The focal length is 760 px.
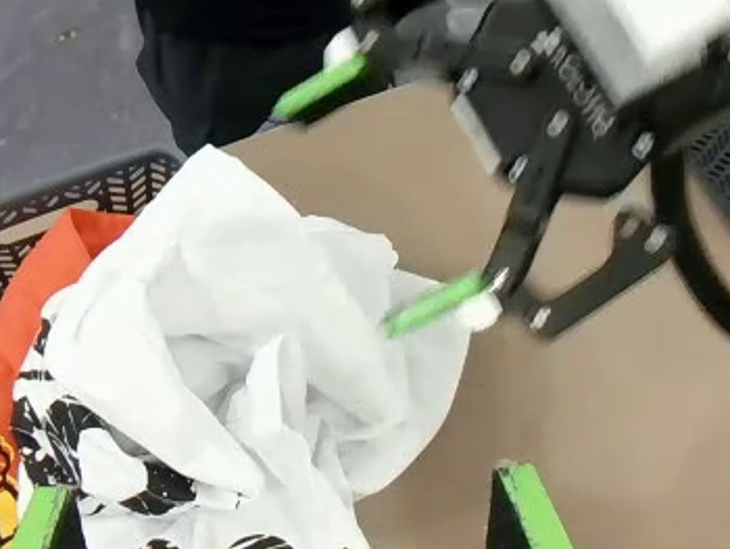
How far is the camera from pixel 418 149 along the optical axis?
2.393 feet

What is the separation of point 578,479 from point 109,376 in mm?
428

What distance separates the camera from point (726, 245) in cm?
76.1

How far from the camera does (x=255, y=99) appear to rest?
96.7 centimetres

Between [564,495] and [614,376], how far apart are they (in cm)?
12.4

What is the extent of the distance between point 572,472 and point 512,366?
10.8 centimetres

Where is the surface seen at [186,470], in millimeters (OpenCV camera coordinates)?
(-90, 101, 371)

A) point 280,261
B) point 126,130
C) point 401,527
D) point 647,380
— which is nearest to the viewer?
point 280,261

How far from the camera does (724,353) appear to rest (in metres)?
0.70

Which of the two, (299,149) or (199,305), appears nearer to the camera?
(199,305)

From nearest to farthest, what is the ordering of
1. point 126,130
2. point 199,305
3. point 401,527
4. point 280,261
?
point 199,305 → point 280,261 → point 401,527 → point 126,130

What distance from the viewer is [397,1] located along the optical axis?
271 millimetres

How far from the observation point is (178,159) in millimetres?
530

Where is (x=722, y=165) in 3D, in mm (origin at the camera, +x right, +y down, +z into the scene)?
(390, -113, 751)

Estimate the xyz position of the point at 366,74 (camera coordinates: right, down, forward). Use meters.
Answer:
(0.001, -0.074, 0.274)

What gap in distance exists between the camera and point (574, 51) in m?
0.24

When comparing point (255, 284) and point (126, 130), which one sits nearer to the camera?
point (255, 284)

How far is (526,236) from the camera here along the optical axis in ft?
0.81

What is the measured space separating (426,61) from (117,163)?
1.064 ft

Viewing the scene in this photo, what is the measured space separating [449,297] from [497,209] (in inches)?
18.56

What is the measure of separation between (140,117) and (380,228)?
1198 millimetres

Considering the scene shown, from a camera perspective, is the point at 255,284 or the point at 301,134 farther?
the point at 301,134

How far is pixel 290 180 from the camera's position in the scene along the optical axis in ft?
2.26
